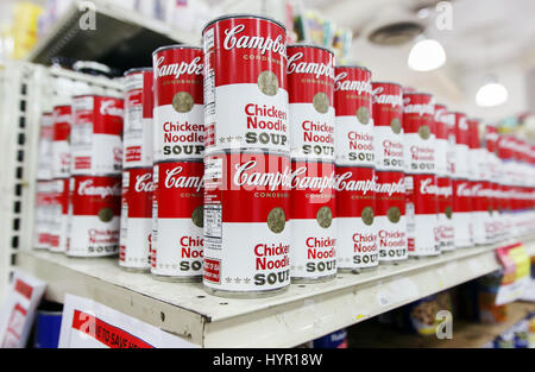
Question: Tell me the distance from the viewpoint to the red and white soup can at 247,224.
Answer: 13.4 in.

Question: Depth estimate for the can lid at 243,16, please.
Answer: 14.0 in.

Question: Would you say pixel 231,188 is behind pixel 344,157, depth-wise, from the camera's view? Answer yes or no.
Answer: No.

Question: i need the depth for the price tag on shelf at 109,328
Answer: 14.9 in.

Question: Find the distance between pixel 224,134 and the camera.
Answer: 13.8 in.

